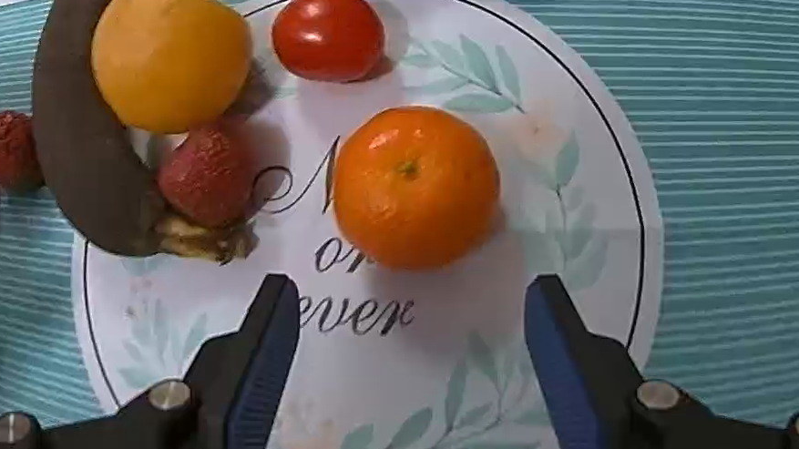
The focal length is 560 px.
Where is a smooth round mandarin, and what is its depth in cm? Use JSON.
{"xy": [416, 186], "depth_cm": 13.9}
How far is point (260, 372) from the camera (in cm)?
8.8
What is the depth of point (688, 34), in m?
0.18
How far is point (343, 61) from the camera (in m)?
0.17
